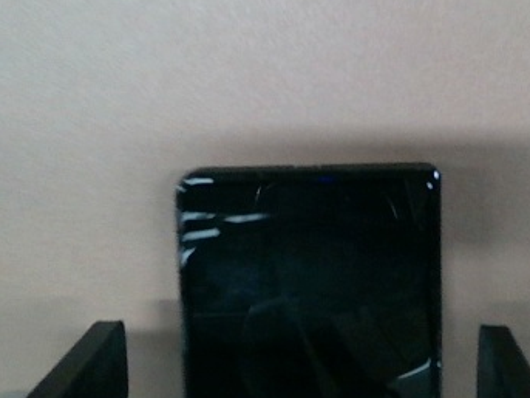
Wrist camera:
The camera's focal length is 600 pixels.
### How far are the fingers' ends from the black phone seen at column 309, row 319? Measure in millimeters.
14mm

